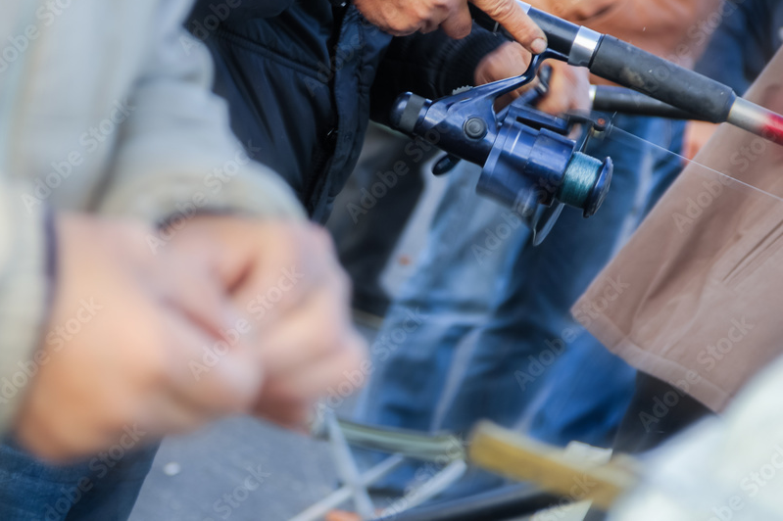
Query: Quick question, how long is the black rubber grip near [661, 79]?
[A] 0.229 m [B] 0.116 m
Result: [B]
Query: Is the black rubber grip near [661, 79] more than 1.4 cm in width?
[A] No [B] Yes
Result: [B]
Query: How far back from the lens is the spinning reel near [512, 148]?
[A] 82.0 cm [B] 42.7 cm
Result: [A]
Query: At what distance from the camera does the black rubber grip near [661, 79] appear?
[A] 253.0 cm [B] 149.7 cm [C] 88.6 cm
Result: [C]
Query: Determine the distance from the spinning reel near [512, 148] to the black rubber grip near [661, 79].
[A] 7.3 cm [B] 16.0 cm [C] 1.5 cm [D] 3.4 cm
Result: [B]
